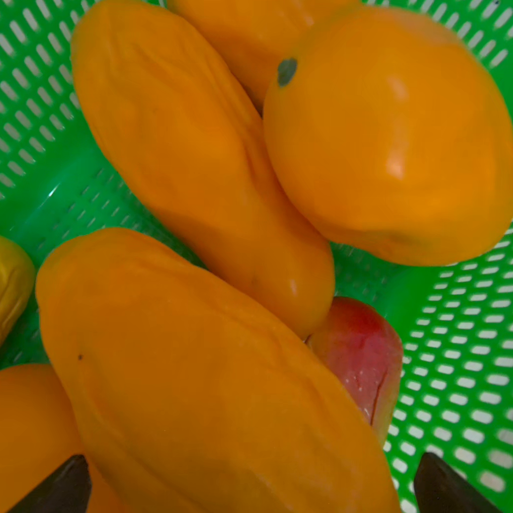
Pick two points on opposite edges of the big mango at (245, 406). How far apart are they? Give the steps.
Physical size ≈ 5.9 cm
Endpoints: (122, 497), (314, 356)
Size in pixels = √((314 − 122)² + (497 − 356)²) = 238 px
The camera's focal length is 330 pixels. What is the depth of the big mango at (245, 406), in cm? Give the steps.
Depth = focal length × physical size ÷ size in pixels = 330 × 5.9 ÷ 238 = 8.2 cm
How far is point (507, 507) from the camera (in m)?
0.101
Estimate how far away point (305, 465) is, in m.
0.074
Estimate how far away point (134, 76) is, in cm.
12.8
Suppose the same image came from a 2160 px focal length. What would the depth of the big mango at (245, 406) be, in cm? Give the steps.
Depth = focal length × physical size ÷ size in pixels = 2160 × 5.9 ÷ 238 = 53.5 cm
